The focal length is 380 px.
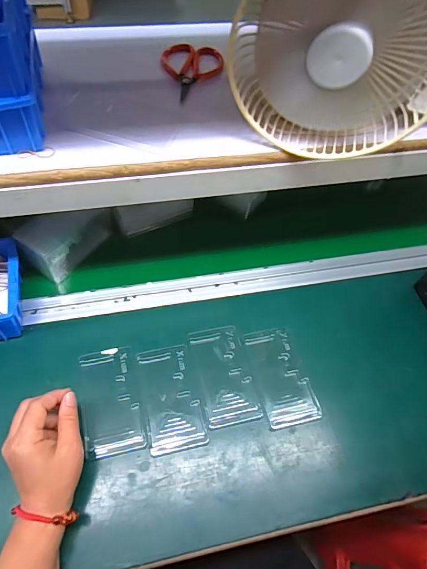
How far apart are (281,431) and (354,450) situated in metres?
0.09

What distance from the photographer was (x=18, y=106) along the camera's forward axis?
32.4 centimetres

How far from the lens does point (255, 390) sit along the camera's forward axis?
499mm

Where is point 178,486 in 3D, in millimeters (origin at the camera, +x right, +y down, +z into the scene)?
(-41, 228, 436)

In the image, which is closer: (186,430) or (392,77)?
(392,77)

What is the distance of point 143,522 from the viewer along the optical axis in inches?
16.25

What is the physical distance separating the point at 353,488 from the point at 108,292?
40.5cm

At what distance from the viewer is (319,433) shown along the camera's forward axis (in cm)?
48.4

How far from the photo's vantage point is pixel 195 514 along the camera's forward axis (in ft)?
1.39

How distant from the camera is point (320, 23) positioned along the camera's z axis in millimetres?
343

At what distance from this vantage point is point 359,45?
1.063 feet

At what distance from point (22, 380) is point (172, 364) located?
0.619 feet

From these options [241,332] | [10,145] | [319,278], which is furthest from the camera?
[319,278]

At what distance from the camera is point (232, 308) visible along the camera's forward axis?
56.8 cm

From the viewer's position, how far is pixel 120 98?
43.7cm

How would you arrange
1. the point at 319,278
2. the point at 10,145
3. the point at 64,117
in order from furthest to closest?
the point at 319,278 > the point at 64,117 > the point at 10,145

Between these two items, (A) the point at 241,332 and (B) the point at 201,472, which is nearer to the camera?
(B) the point at 201,472

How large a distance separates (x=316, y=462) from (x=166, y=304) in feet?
0.93

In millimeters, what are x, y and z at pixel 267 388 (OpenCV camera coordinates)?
(68, 135, 502)

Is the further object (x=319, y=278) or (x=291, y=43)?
(x=319, y=278)

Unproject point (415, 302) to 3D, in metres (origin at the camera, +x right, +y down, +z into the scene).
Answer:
(0.308, 0.027, 0.608)

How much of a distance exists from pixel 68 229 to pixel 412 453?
53.8cm

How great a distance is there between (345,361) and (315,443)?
12.0 centimetres
